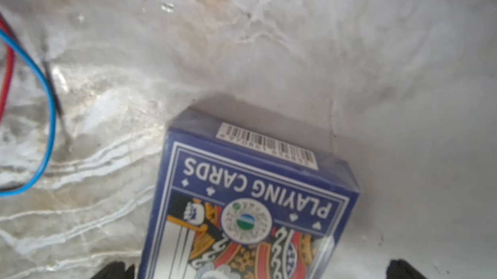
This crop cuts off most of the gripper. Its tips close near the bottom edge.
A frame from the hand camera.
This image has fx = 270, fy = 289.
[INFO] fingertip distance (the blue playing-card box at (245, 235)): 20 mm
